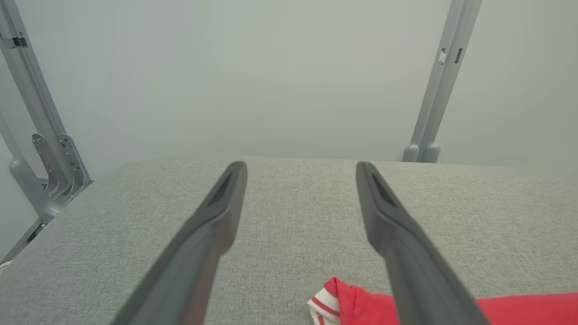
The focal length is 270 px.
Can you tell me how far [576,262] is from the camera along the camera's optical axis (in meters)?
0.272

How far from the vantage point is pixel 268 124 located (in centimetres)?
72.0

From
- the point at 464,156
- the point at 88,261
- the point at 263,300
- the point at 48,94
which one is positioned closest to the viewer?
the point at 263,300

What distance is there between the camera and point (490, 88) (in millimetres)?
670

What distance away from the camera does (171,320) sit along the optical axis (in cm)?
5.8

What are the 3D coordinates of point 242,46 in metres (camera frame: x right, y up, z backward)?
(-0.105, 0.265, -0.613)

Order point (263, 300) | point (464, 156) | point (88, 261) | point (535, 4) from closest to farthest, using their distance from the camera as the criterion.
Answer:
point (263, 300)
point (88, 261)
point (535, 4)
point (464, 156)

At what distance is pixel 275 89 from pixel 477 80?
0.507m

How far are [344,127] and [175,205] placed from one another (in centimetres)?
50.0

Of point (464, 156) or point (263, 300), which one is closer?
point (263, 300)

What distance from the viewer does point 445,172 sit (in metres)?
0.428

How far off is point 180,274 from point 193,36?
2.122ft

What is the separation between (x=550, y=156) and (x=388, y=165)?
2.282 feet

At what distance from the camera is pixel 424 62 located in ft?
2.073

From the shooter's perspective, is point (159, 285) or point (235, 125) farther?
point (235, 125)

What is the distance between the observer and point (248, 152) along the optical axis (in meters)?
0.760

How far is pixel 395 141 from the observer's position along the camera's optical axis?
2.455 ft

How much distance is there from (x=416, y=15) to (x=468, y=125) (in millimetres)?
343

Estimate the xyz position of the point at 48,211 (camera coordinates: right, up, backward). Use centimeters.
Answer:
(-62.8, -13.0, -70.2)

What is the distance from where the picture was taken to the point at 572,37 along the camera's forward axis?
0.597 metres

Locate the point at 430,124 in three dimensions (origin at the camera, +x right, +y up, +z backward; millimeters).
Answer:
(383, 104, -723)

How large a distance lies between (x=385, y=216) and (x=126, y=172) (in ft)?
1.437
